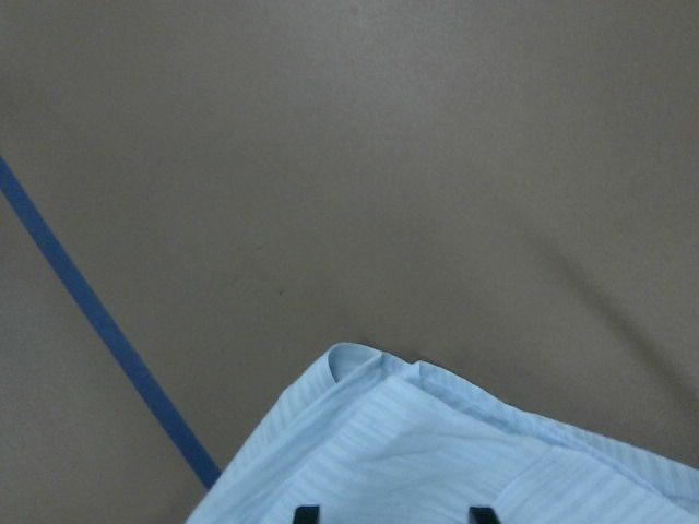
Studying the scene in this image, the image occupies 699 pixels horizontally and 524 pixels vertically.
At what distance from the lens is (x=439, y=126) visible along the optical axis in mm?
203

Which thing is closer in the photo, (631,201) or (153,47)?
(631,201)

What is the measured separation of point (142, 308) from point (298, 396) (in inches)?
3.22

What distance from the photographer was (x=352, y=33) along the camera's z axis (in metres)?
0.213

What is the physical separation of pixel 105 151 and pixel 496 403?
202mm

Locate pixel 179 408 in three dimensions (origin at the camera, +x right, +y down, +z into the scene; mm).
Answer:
(-75, 65, 220)

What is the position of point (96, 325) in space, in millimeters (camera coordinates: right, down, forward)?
(-115, 30, 229)

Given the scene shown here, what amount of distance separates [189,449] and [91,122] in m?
0.155

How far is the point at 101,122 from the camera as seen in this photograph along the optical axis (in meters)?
0.233

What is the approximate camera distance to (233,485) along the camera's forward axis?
201 millimetres

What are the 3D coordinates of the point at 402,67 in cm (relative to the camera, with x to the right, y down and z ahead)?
(2.1, -8.0, 20.8)

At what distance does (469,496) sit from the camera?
0.193m

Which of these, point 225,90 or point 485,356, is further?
point 225,90

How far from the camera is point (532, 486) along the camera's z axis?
0.620 ft

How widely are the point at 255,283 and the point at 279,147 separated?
0.192 ft

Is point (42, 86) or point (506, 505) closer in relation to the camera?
point (506, 505)

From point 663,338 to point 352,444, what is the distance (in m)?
0.122

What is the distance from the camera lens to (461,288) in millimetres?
199

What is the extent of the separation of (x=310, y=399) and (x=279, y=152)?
0.103m

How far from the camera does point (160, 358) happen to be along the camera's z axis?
0.728 ft

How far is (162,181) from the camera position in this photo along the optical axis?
225 millimetres

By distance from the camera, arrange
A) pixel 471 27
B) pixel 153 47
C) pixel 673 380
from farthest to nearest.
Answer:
pixel 153 47 → pixel 471 27 → pixel 673 380

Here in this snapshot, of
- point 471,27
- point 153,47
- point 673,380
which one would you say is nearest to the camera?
point 673,380
